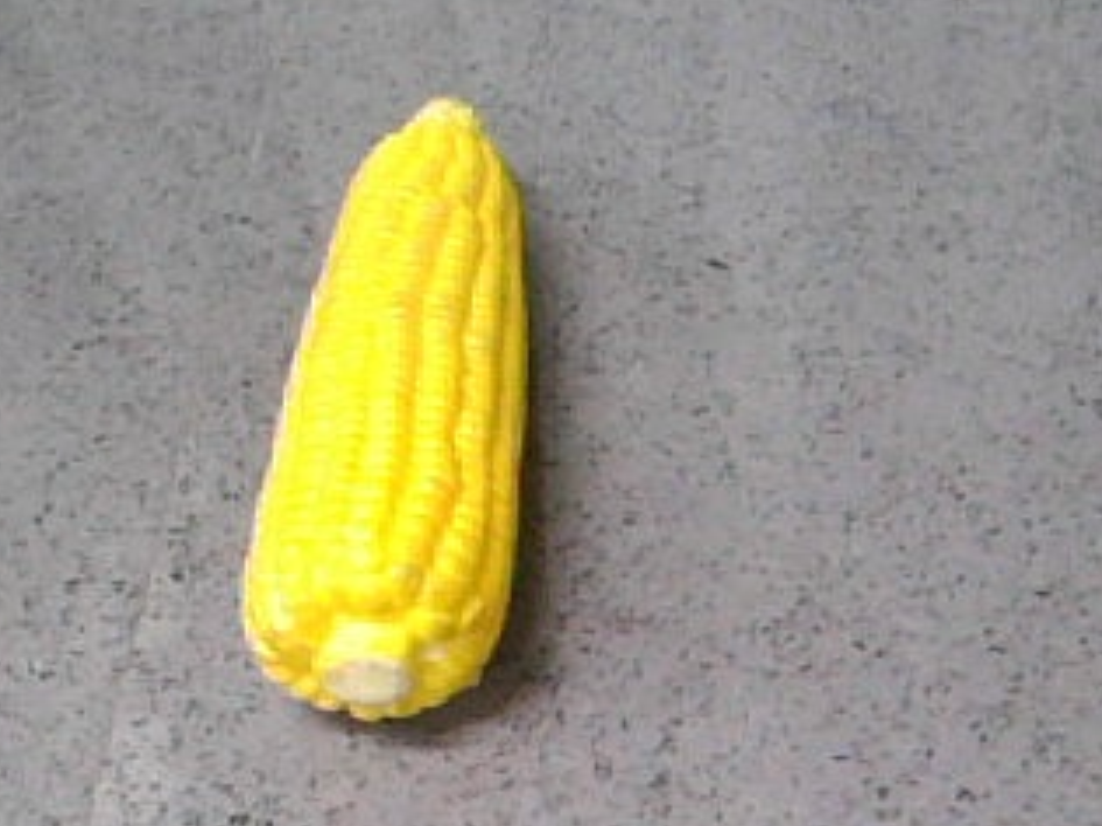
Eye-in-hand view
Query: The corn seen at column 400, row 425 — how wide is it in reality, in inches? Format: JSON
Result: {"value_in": 2.0}
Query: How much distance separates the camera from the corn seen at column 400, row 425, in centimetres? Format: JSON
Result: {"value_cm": 33.0}
